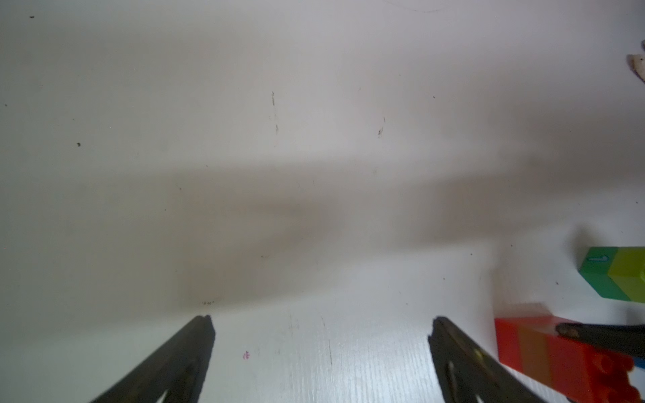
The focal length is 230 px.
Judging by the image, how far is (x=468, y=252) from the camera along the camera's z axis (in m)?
0.195

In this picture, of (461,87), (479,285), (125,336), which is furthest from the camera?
(461,87)

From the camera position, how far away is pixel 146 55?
0.179 meters

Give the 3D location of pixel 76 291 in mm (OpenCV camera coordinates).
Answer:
(-154, 54, 142)

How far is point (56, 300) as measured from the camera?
5.47 inches

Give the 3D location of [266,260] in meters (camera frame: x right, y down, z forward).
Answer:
(-0.040, 0.041, 0.165)

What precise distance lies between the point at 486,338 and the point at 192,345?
216 millimetres

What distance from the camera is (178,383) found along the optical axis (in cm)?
8.0

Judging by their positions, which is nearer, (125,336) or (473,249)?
(125,336)

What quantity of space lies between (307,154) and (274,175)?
0.106ft

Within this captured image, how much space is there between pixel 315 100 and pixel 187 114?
104 millimetres

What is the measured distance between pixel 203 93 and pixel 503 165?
280 millimetres

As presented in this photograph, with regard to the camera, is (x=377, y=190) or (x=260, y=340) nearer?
(x=260, y=340)

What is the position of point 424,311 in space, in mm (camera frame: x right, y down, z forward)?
(82, 83, 178)

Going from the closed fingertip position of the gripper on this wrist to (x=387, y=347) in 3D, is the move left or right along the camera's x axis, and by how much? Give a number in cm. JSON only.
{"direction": "right", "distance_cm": 5.0}

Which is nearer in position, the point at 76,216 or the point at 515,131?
the point at 76,216

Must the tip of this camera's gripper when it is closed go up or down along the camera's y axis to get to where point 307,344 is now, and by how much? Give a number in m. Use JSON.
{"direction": "down", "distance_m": 0.045}

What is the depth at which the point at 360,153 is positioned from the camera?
19.5cm

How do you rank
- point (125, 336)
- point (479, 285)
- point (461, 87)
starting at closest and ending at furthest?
point (125, 336), point (479, 285), point (461, 87)

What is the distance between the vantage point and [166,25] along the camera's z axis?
18.7cm

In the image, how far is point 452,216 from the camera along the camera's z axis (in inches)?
7.82

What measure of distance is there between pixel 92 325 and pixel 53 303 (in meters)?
0.026

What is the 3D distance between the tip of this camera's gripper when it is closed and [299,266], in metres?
0.075

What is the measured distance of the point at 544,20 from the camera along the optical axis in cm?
27.5

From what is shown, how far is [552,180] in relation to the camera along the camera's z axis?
0.746 ft

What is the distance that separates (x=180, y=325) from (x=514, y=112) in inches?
13.78

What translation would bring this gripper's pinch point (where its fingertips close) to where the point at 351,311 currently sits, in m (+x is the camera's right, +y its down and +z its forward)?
(0.023, 0.027, 0.073)
